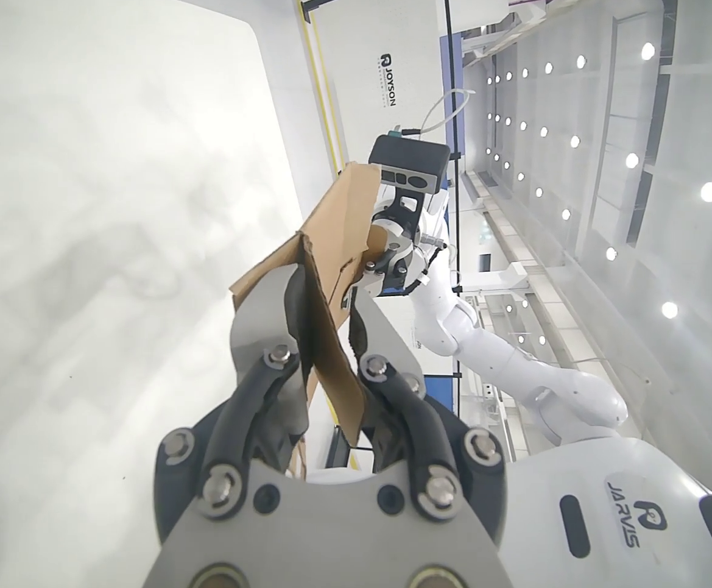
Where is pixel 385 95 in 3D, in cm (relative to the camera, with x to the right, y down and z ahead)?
(27.3, -179.0, 260.6)

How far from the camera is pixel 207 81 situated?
15.01 inches

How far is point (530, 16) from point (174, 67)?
6.445 m

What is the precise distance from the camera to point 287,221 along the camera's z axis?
0.617 m

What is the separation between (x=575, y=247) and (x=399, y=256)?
647.1 cm

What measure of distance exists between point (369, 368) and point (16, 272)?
0.267 meters

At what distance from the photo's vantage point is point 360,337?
106mm

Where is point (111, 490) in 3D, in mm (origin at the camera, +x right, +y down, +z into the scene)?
(-224, 182, 236)

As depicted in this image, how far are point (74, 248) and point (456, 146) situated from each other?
3106mm

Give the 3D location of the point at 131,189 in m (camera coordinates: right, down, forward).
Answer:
(-0.227, -0.106, 0.270)

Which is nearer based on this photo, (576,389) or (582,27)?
(576,389)

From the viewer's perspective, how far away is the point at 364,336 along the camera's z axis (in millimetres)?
103

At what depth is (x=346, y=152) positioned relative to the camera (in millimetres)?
2964

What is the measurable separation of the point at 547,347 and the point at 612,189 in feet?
9.070

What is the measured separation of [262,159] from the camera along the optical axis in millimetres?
522

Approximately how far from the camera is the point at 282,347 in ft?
0.299

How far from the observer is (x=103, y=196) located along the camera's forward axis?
242 millimetres

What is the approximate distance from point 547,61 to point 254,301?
7.606 meters

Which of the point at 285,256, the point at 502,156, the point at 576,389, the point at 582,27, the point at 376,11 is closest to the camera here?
the point at 285,256

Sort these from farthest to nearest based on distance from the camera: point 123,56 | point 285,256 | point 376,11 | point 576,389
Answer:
point 376,11, point 576,389, point 123,56, point 285,256

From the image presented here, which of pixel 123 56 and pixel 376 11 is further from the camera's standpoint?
pixel 376 11

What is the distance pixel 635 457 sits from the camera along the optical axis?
14.71 inches

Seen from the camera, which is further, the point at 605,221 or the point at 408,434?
the point at 605,221
